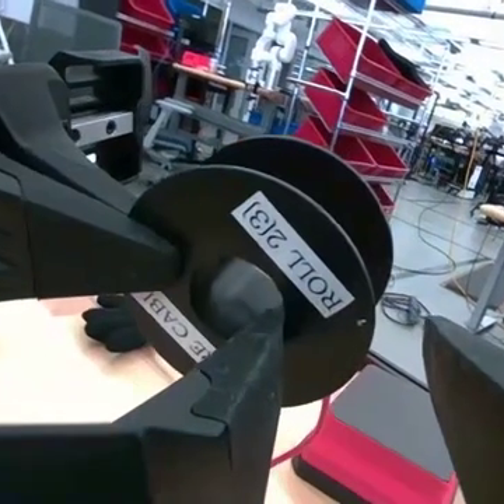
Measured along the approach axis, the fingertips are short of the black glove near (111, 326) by twenty-six centimetres.
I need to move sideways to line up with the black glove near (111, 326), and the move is nineteen centimetres to the left.
